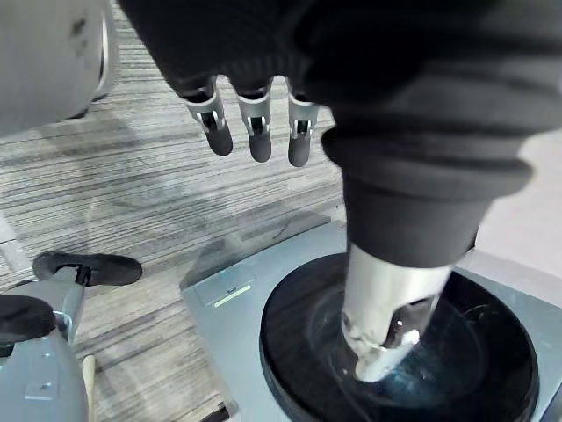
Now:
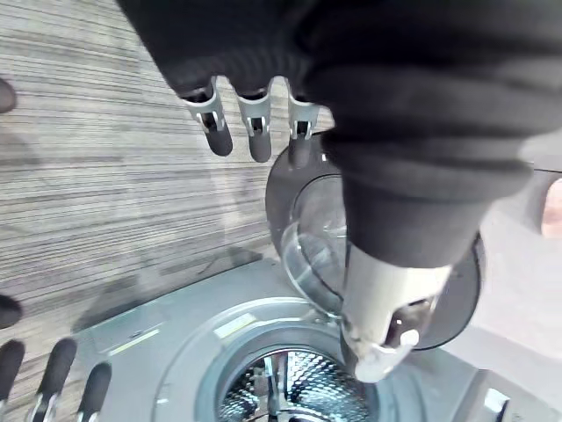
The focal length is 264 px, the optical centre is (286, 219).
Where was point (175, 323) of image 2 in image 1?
[262, 281]
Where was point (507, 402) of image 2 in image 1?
out of view
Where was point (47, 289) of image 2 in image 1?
[157, 254]
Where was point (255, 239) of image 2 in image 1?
[322, 203]
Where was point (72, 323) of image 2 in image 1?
[179, 282]
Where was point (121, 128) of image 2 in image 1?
hidden
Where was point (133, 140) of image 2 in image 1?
hidden
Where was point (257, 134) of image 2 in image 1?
on the gripper
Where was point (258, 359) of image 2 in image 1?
hidden
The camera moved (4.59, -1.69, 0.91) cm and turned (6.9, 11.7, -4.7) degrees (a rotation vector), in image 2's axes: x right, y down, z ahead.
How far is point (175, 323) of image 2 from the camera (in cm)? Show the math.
Same point in image 1: (262, 281)
Lens distortion: small
With the camera's turn undone = (262, 281) rotated by (-6.9, -11.7, 4.7) degrees = (197, 315)
Parallax in x = 197 − 175 = 22 px
Pixels from centre = 197 − 286 = -89 px
Depth = (focal length × move right − pixels from centre × move ahead) ÷ parallax = (264 × 4.59 − (-89) × 0.91) ÷ 22 = (1211.76 − (-80.99)) ÷ 22 = 1292.75 ÷ 22 = 58.8 cm
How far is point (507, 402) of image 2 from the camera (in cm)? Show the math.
Same point in image 1: out of view, so can't triangulate
Depth by eye ≈ 42.6 cm
